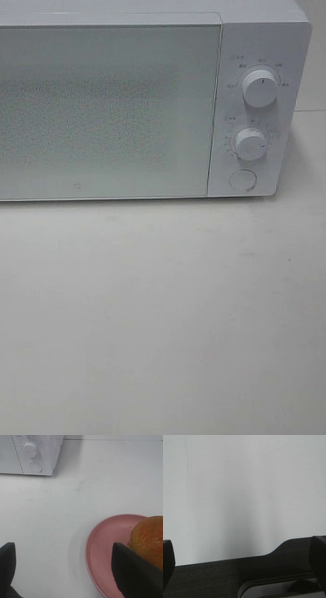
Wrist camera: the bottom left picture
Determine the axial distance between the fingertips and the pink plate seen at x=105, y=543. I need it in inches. 8.5 inches.
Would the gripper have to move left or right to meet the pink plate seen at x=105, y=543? Right.
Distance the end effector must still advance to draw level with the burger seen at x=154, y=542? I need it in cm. 13.6 centimeters.
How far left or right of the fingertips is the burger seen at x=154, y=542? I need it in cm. Right by 14.9 centimeters.
